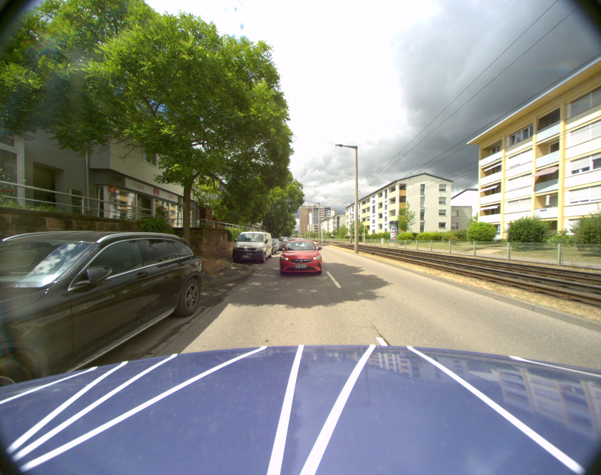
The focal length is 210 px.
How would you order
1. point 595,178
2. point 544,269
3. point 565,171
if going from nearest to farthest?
point 544,269 → point 595,178 → point 565,171

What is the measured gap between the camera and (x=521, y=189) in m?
23.6

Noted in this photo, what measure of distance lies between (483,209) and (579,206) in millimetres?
10457

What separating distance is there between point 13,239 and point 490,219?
3835 centimetres

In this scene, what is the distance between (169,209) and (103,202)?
510 cm

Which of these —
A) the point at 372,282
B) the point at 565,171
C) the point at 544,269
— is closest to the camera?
the point at 372,282

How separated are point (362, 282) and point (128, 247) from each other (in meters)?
6.55

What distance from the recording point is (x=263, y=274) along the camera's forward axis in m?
9.50

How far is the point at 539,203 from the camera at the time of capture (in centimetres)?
2189

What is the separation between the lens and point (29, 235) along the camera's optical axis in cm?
379

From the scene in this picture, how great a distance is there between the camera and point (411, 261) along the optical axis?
48.3 feet

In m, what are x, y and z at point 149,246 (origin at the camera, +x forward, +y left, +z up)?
(3.50, 2.52, -0.11)

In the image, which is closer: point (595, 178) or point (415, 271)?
point (415, 271)

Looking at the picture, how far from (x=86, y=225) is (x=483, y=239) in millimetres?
31439

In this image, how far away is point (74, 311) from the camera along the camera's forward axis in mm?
2076

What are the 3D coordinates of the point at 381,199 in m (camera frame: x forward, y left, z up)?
(53.86, -20.42, 10.39)

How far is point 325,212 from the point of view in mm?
49571

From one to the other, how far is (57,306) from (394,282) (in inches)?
308

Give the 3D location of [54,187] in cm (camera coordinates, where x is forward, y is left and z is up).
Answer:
(818, 956, 204)

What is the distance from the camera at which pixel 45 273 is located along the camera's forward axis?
309 centimetres

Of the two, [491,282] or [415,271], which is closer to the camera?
[491,282]

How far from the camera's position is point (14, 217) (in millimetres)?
3815

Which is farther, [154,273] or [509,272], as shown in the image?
[509,272]
